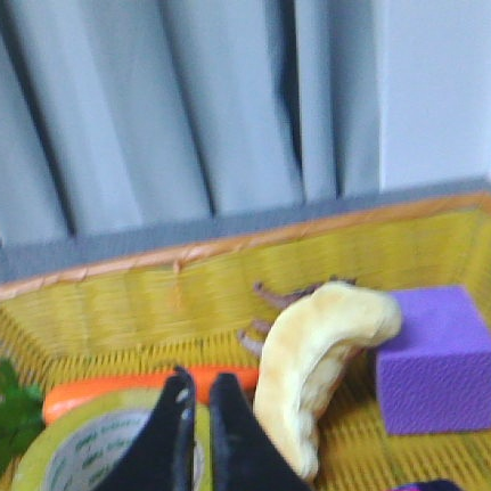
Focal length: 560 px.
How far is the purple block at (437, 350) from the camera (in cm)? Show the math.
Actual size ≈ 8.3 cm
Edges: (434, 288), (441, 432)
Apparent size = √((441 - 434)² + (432 - 288)²) = 144 px
Distance from the camera = focal length × actual size / apparent size = 560 × 8.3 / 144 = 32.3 cm
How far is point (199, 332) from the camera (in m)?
0.427
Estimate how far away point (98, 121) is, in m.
0.553
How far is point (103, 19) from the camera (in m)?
0.502
